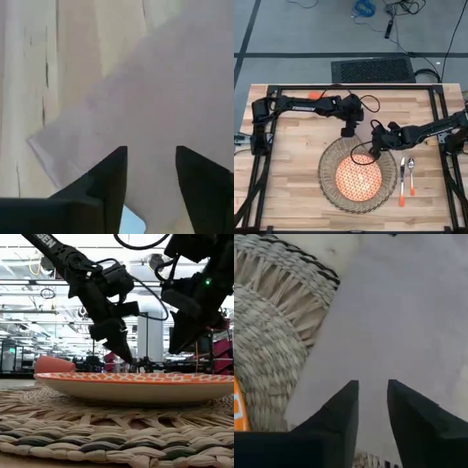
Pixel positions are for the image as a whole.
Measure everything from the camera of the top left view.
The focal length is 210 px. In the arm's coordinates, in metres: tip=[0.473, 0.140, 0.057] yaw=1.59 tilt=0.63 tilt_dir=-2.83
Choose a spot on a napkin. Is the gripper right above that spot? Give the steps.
Napkin: at (198, 97)
Where the gripper would land: (162, 161)
Offset right in the image ≈ 0.030 m
Offset up in the image ≈ 0.047 m
Image right, in the arm's axes = (cos(yaw), sin(yaw)) = (cos(1.59), sin(1.59)) = (-0.019, 1.000)
Image up, in the arm's axes = (-sin(yaw), cos(yaw)) = (-1.000, -0.019)
Move = offset right · image right + offset up · image up = 0.030 · (-0.019, 1.000) + 0.047 · (-1.000, -0.019) = (-0.048, 0.029) m
Goal = tip + move = (0.473, 0.140) + (-0.048, 0.029) = (0.425, 0.169) m
Distance to move = √((-0.048)² + 0.029²) = 0.056 m
Lined up (within 0.02 m)? 0.056 ≥ 0.02, so no
